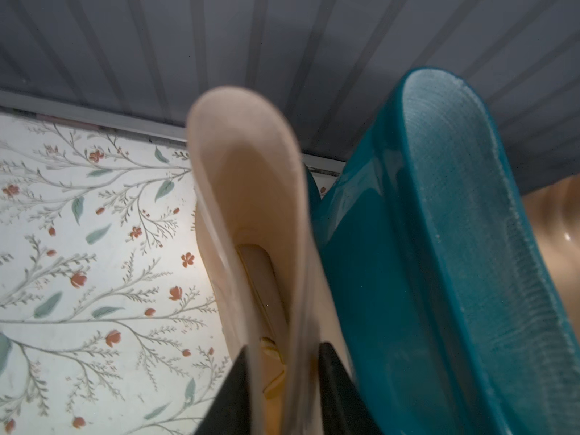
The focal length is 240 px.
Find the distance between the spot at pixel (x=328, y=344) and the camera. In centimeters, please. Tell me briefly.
The spot at pixel (x=328, y=344) has a depth from the camera of 9.1 centimeters.

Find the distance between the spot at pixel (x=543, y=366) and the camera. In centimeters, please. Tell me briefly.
The spot at pixel (x=543, y=366) has a depth from the camera of 8.9 centimeters.

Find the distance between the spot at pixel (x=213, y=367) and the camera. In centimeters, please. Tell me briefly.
The spot at pixel (x=213, y=367) has a depth from the camera of 28.1 centimeters.

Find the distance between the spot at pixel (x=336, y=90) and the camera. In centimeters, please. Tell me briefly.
The spot at pixel (x=336, y=90) has a depth from the camera of 29.7 centimeters.

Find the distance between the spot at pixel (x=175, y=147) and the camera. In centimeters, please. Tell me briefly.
The spot at pixel (x=175, y=147) has a depth from the camera of 34.0 centimeters.

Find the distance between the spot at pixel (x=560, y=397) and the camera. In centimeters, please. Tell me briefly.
The spot at pixel (x=560, y=397) has a depth from the camera of 8.6 centimeters.

